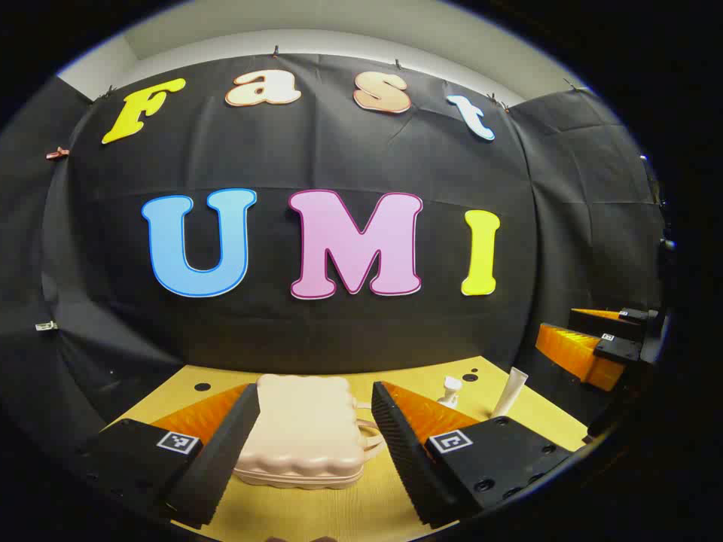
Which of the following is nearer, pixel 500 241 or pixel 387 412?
pixel 387 412

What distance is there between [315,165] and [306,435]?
738 mm

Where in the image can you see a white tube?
[510,393]

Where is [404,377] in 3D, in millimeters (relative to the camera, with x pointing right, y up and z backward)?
(162, -403, -739)

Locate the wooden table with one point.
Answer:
(315, 512)

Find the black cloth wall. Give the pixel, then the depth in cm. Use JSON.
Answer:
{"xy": [315, 331], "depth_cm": 68.2}

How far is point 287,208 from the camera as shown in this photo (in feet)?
2.053

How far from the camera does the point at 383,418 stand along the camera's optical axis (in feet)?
0.377

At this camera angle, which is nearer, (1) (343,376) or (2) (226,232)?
(2) (226,232)

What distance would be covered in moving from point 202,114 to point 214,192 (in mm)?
376

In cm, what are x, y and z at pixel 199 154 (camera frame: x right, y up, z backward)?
(-47.1, 41.9, -53.5)

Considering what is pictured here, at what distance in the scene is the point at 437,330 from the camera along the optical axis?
0.766 metres

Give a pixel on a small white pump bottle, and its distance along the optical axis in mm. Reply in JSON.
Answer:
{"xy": [451, 391], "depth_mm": 405}

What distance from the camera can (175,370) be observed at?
0.629 m

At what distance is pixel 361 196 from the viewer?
672 millimetres

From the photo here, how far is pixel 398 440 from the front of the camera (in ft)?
0.283

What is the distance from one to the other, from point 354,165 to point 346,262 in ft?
1.083

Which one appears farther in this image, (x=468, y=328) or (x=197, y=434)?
(x=468, y=328)

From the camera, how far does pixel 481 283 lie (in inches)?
31.18

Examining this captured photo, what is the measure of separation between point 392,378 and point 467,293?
40.7cm

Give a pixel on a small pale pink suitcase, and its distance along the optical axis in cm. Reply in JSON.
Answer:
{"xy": [304, 436], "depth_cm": 29.7}

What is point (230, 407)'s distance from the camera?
9.6cm
